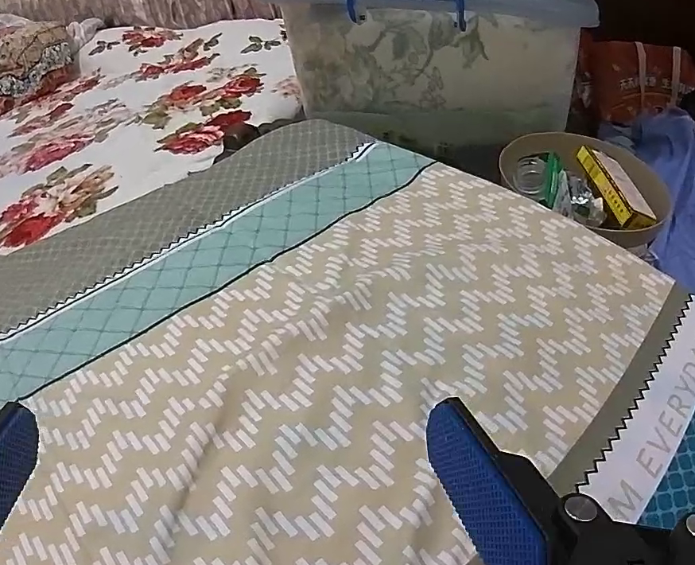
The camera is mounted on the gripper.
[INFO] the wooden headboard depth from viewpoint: not in this picture
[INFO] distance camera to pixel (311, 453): 26.0 cm
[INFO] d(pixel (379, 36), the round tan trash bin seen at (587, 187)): 32.3 cm
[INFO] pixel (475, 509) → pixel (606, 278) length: 33.7 cm
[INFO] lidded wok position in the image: not in the image
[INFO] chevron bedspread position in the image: (289, 378)
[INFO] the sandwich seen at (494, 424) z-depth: not in frame
